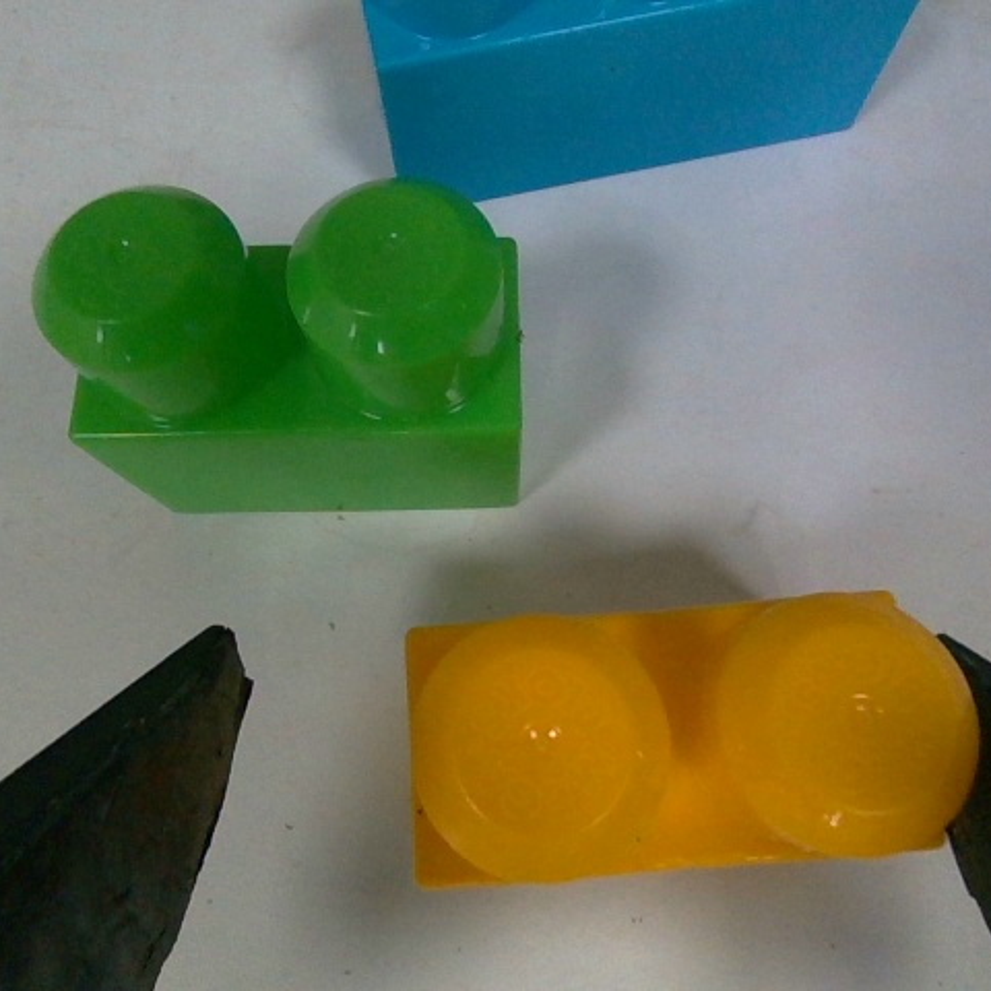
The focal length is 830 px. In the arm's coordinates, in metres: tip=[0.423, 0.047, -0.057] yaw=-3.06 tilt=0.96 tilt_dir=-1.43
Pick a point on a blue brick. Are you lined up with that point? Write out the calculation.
Blue brick: at (638, 71)
Where the gripper would land if it went straight down: (573, 656)
Offset right in the picture ~ 0.013 m
Offset up in the picture ~ 0.102 m
Picture right, in the arm's axes = (cos(yaw), sin(yaw)) = (cos(-3.06), sin(-3.06)) = (-0.997, -0.082)
Picture up, in the arm's axes = (-sin(yaw), cos(yaw)) = (0.082, -0.997)
Move = offset right * picture right + offset up * picture up = 0.013 * (-0.997, -0.082) + 0.102 * (0.082, -0.997) = (-0.005, -0.103) m
Target = tip + move = (0.423, 0.047) + (-0.005, -0.103) = (0.418, -0.056) m
Length of the move = sqrt((-0.005)**2 + (-0.103)**2) = 0.103 m
Lined up (within 0.02 m)? 0.103 >= 0.02, so no
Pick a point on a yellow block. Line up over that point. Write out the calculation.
Yellow block: at (690, 731)
Where the gripper would land if it went straight down: (573, 656)
Offset right in the picture ~ 0.012 m
Offset up in the picture ~ -0.009 m
Picture right, in the arm's axes = (cos(yaw), sin(yaw)) = (cos(-3.06), sin(-3.06)) = (-0.997, -0.082)
Picture up, in the arm's axes = (-sin(yaw), cos(yaw)) = (0.082, -0.997)
Move = offset right * picture right + offset up * picture up = 0.012 * (-0.997, -0.082) + (-0.009) * (0.082, -0.997) = (-0.013, 0.008) m
Target = tip + move = (0.423, 0.047) + (-0.013, 0.008) = (0.410, 0.055) m
Length of the move = sqrt((-0.013)**2 + 0.008**2) = 0.015 m
Lined up before moving (within 0.02 m)? 0.015 < 0.02, so yes
